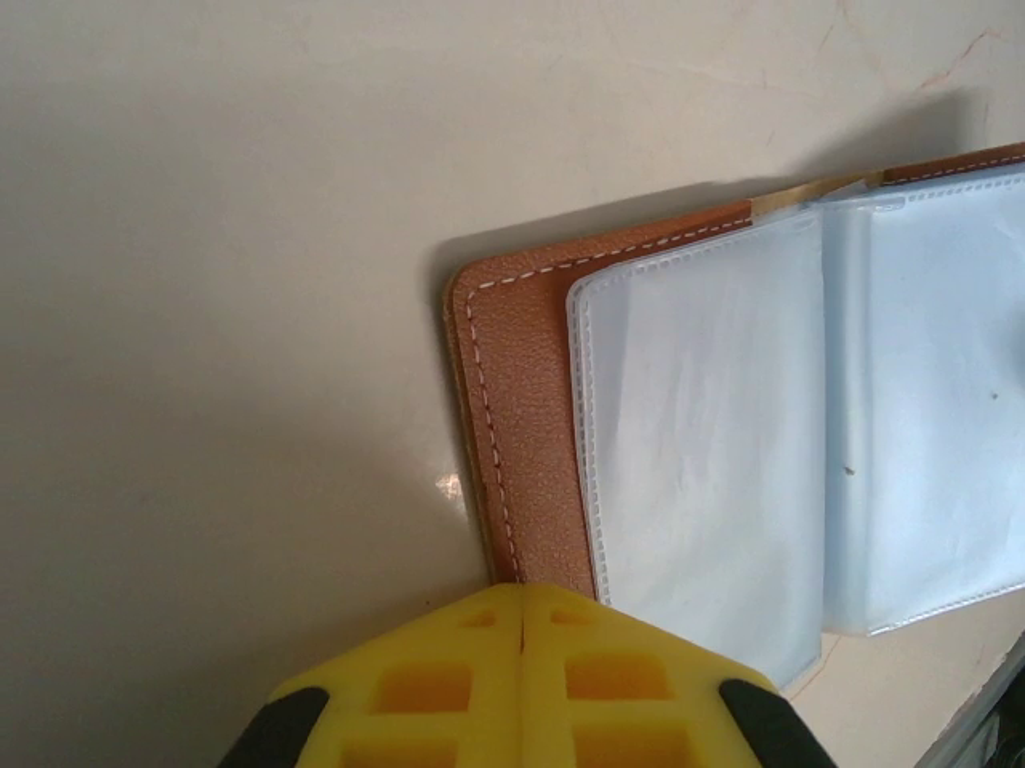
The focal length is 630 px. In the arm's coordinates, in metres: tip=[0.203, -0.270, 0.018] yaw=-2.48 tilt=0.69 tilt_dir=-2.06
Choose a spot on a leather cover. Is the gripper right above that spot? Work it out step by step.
Leather cover: pixel (503, 300)
Going straight down, the gripper lands at: (508, 606)
Offset right in the picture ≈ -0.004 m
Offset up in the picture ≈ 0.047 m
Picture right, in the arm's axes = (cos(yaw), sin(yaw)) = (cos(-2.48), sin(-2.48)) = (-0.789, -0.614)
Picture up, in the arm's axes = (-sin(yaw), cos(yaw)) = (0.614, -0.789)
Move = offset right · picture right + offset up · picture up = -0.004 · (-0.789, -0.614) + 0.047 · (0.614, -0.789) = (0.032, -0.035) m
Goal = tip + move = (0.203, -0.270) + (0.032, -0.035) = (0.235, -0.305) m
Distance to move = √(0.032² + (-0.035)²) = 0.047 m
Lined up (within 0.02 m)? 0.047 ≥ 0.02, so no
